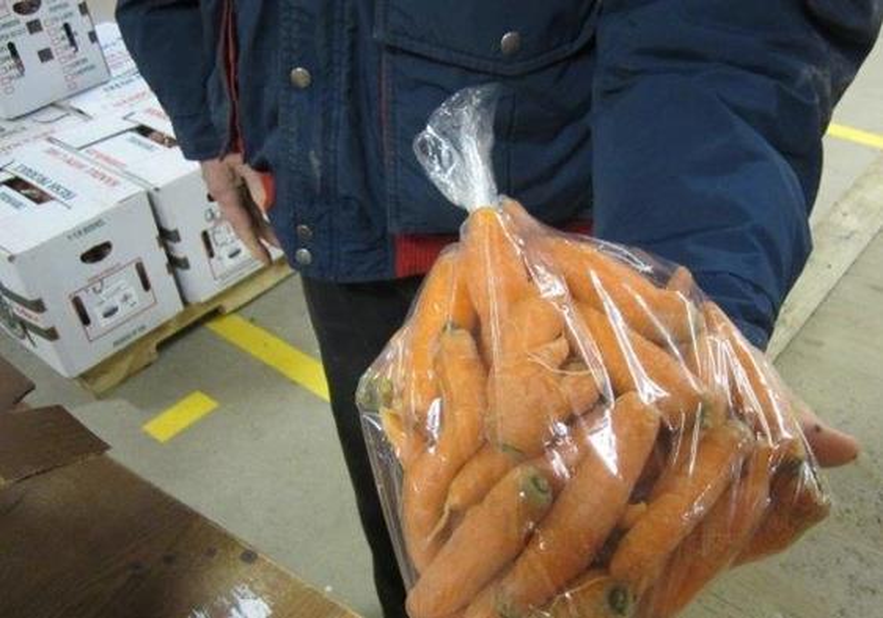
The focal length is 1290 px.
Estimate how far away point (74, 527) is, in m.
1.941
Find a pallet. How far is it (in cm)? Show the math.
Location: (176, 326)
Endpoints: (84, 387), (286, 264)
Size in the image = sqrt((286 - 84)**2 + (387 - 264)**2) = 237 px
Physical size ~ 57.0 cm
Distance from the camera = focal length * physical size / size in the image = 1290 * 57.0 / 237 = 310.3 cm
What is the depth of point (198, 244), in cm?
306.3
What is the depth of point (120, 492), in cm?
196.8
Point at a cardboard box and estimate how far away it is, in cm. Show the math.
Location: (168, 197)
Endpoints: (107, 118), (233, 283)
Size in the image = sqrt((233 - 107)**2 + (283 - 118)**2) = 208 px
Physical size ~ 49.7 cm
Distance from the camera = focal length * physical size / size in the image = 1290 * 49.7 / 208 = 308.2 cm
